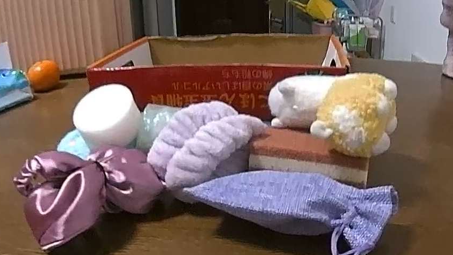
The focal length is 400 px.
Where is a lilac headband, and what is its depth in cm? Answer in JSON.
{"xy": [201, 144], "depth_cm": 29.9}
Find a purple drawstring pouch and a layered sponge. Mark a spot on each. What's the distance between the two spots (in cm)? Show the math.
Purple drawstring pouch: pixel (292, 203), depth ≈ 25.1 cm
Layered sponge: pixel (308, 155), depth ≈ 31.6 cm
Gap across the image ≈ 3.9 cm
Depth gap = 31.6 - 25.1 = 6.5 cm
Total distance = √(gap across the image² + depth gap²) = √(3.9² + 6.5²) = 7.6 cm
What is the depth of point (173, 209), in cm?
32.0
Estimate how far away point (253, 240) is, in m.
0.285
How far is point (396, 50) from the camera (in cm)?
185.7
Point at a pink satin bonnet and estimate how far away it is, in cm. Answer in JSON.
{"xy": [73, 193], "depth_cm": 26.3}
